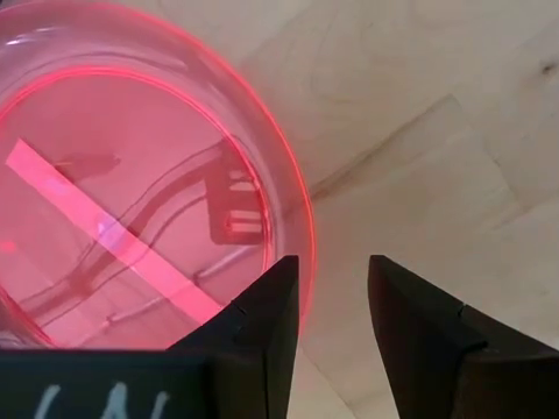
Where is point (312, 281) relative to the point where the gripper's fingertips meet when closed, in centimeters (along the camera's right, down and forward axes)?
(-0.4, 0.5, 2.7)

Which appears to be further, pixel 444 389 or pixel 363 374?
pixel 363 374

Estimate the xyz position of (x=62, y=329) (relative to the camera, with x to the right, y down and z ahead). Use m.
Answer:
(-0.089, 0.049, 0.157)

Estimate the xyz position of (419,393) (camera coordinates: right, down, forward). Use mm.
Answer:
(27, 36, 71)

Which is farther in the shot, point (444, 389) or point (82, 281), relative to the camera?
point (82, 281)

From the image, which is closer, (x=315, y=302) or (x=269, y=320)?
(x=269, y=320)

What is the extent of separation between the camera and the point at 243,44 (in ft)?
0.40

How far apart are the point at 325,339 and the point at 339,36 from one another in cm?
10.5

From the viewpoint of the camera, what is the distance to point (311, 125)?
12.4cm

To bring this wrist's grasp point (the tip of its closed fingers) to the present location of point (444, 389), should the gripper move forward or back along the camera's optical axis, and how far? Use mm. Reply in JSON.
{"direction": "back", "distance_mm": 48}

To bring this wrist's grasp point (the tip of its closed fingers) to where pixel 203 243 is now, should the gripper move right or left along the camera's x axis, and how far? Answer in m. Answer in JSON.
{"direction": "left", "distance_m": 0.043}

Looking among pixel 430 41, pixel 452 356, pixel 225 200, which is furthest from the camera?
pixel 225 200

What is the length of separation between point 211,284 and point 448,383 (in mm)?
97

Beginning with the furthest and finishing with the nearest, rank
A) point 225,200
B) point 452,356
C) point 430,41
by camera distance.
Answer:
point 225,200, point 430,41, point 452,356

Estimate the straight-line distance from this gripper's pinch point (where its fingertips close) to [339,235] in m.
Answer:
0.03

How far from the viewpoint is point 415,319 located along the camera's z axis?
0.07 metres

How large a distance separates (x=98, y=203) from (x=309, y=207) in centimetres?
7.7

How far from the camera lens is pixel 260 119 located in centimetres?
12.6

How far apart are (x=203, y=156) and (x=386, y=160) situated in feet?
0.20

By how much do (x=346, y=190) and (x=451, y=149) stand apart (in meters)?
0.04

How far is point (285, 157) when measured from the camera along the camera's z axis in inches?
5.01

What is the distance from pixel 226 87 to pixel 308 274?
0.07 meters

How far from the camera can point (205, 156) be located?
0.431 feet

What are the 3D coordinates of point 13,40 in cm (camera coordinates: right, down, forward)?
(-9.1, -5.8, 13.3)

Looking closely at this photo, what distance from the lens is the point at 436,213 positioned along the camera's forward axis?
0.405 ft

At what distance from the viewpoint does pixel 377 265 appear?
0.10 metres

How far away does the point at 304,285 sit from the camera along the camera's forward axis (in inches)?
5.37
